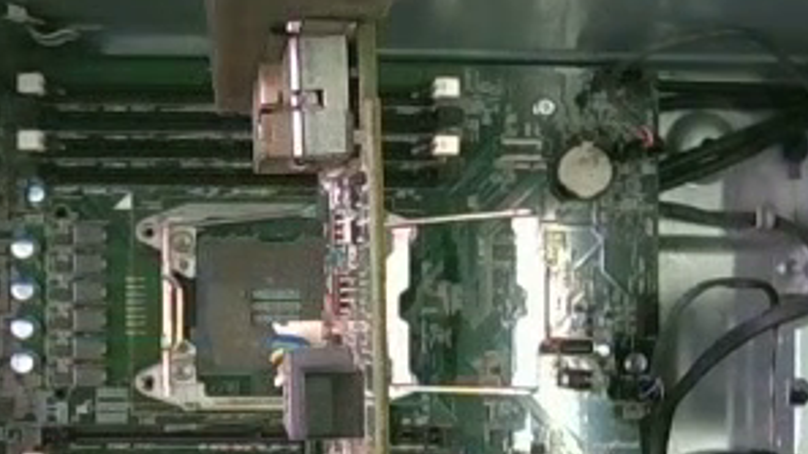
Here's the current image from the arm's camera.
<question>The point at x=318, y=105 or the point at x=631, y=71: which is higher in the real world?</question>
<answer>the point at x=318, y=105</answer>
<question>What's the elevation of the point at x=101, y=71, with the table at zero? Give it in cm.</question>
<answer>1.8 cm</answer>
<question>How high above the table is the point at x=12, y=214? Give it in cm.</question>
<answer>1.6 cm</answer>
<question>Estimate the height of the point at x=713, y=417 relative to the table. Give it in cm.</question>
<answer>0.0 cm</answer>
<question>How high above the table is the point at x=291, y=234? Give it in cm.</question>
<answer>1.6 cm</answer>
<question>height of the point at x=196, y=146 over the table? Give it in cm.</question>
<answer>1.7 cm</answer>
